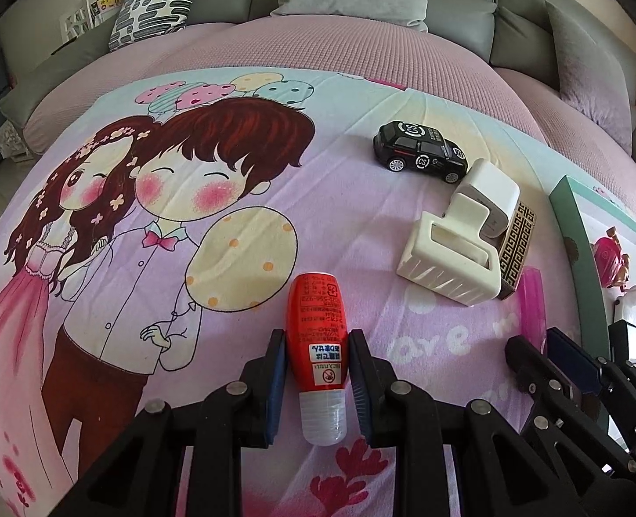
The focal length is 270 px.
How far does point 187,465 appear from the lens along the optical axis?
0.283 feet

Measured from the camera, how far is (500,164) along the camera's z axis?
0.628ft

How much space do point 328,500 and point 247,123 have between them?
0.823 ft

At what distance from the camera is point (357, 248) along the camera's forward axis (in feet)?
0.477

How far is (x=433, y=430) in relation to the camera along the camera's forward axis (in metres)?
0.056

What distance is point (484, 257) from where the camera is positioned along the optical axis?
12.4 centimetres

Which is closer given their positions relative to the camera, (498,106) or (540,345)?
(540,345)

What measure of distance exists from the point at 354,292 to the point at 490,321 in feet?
0.271

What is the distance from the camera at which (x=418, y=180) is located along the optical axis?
0.173m

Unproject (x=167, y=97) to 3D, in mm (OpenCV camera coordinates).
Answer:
(-166, -182, 228)

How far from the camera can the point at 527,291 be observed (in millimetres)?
129

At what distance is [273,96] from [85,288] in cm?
22.3

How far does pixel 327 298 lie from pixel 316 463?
0.075 meters

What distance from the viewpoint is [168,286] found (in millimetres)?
131

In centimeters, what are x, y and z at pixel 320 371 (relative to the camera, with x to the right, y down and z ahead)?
(0.1, 4.5, 10.1)

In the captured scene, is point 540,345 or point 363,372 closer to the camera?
point 363,372

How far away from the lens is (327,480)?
3.47 inches

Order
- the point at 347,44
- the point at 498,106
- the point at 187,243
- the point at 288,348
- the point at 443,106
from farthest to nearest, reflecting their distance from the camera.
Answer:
the point at 347,44 > the point at 498,106 > the point at 443,106 > the point at 187,243 > the point at 288,348

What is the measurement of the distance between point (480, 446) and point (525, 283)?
0.127 metres

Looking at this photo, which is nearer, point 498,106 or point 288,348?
point 288,348

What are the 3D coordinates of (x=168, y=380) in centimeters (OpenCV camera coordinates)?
(-7.2, 5.8, 10.6)

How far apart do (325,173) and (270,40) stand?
1.299 ft

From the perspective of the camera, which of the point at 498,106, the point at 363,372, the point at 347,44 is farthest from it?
the point at 347,44
